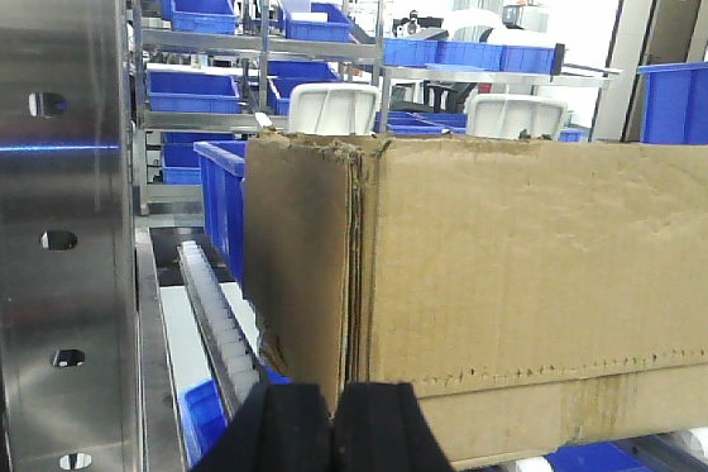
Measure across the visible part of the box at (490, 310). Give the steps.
Actual size ≈ 19.5 cm
Edges: (488, 461), (494, 140)
Size in the image = √((494 - 488)² + (461 - 140)²) = 321 px
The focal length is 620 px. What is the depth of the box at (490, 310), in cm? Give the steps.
Distance from the camera = focal length × actual size / size in the image = 620 × 19.5 / 321 = 37.7 cm
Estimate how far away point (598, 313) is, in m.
0.382
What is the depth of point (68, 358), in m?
0.251
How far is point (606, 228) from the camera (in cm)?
37.2
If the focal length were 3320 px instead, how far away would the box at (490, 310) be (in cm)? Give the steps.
Distance from the camera = focal length × actual size / size in the image = 3320 × 19.5 / 321 = 201.7 cm
